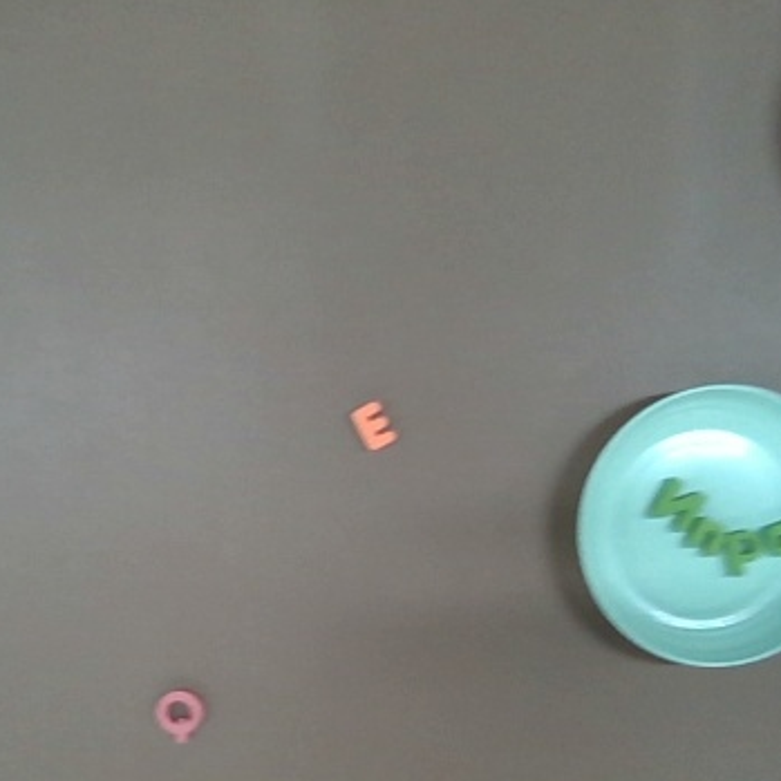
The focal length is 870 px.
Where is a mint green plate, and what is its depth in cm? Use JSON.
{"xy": [721, 506], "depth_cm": 62.3}
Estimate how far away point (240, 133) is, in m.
0.61
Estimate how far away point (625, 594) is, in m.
0.62
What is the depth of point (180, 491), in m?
0.63
